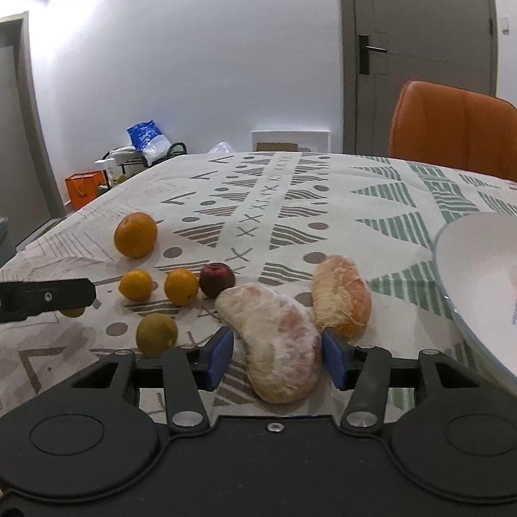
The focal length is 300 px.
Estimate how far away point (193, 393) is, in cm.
6.6
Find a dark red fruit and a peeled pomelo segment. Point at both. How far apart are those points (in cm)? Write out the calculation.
Dark red fruit: pixel (216, 279), depth: about 20.4 cm
Peeled pomelo segment: pixel (279, 342), depth: about 12.8 cm
Offset across the image: about 4.9 cm
Depth offset = 20.4 - 12.8 = 7.6 cm
Total distance = sqrt(offset across the image^2 + depth offset^2) = sqrt(4.9^2 + 7.6^2) = 9.0 cm
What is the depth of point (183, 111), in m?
1.67
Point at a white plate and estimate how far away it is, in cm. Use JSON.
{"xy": [486, 286], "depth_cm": 18.5}
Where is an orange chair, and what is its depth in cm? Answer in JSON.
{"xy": [466, 131], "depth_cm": 60.0}
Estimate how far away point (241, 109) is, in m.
1.59
